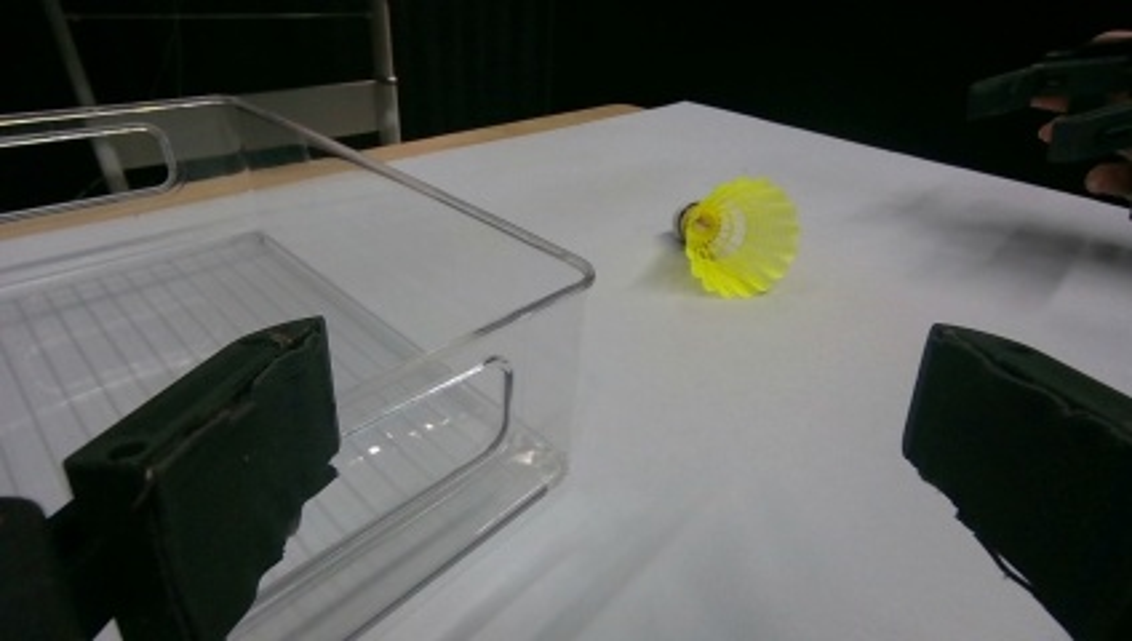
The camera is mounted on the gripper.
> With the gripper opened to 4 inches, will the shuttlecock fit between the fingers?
Yep
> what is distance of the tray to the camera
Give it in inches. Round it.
13
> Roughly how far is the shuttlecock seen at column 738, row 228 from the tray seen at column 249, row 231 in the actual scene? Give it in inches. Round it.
11
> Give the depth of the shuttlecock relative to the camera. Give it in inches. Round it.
13
